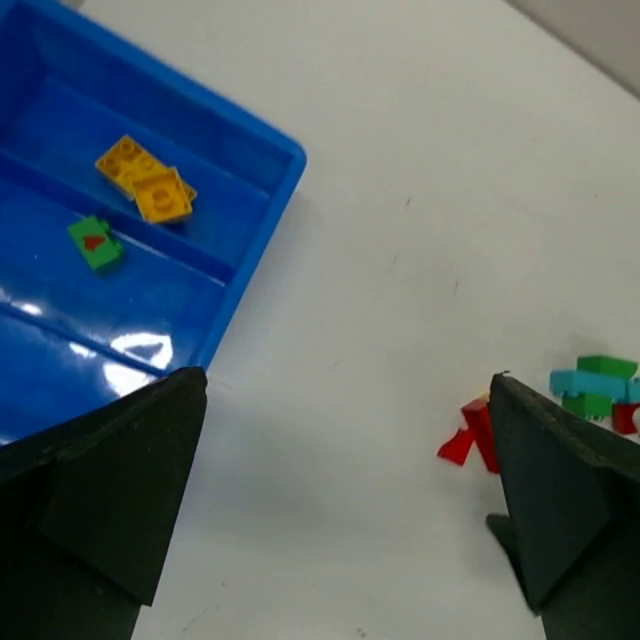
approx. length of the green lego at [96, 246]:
0.035 m
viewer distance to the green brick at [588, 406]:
0.477 m
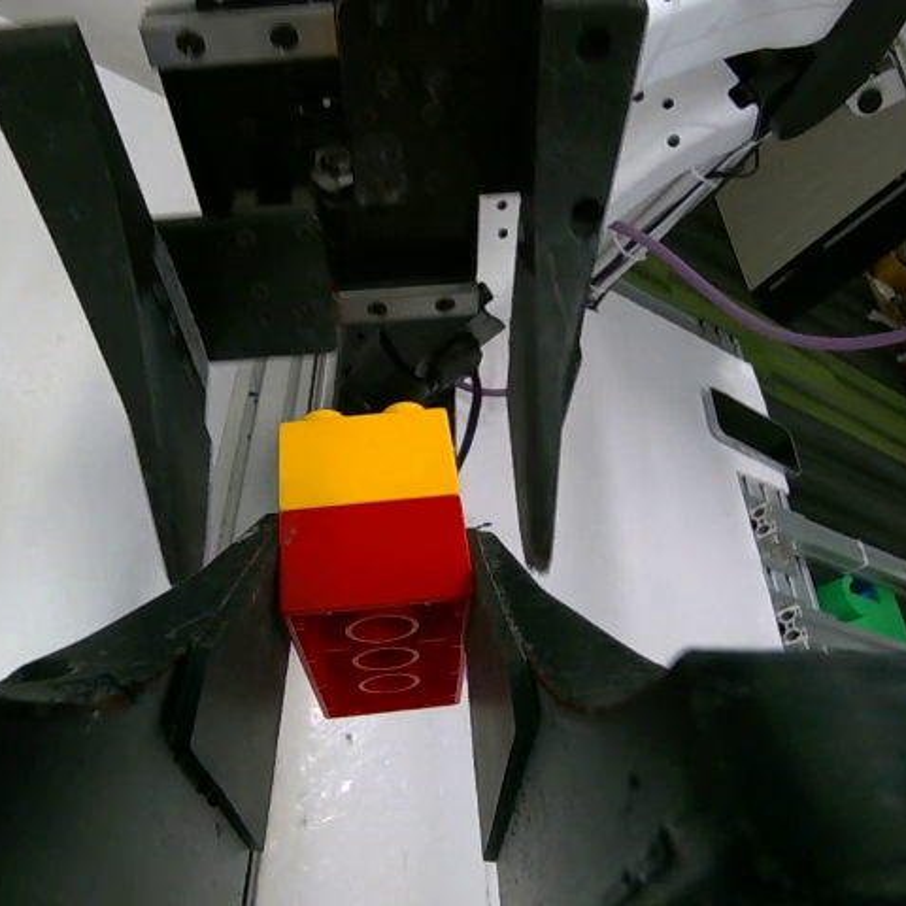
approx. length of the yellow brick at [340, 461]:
0.031 m
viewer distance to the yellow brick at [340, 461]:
0.134 m
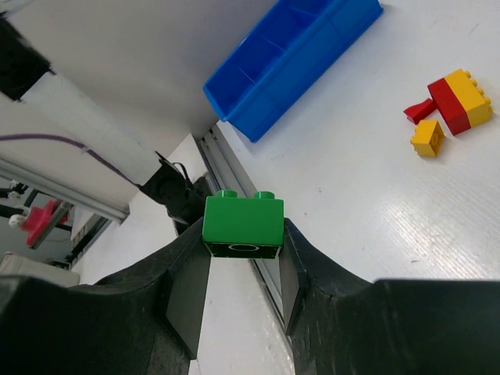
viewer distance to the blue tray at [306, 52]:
0.531 m
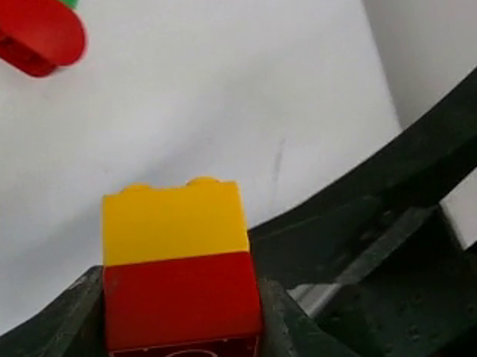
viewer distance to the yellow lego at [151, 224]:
0.134 m
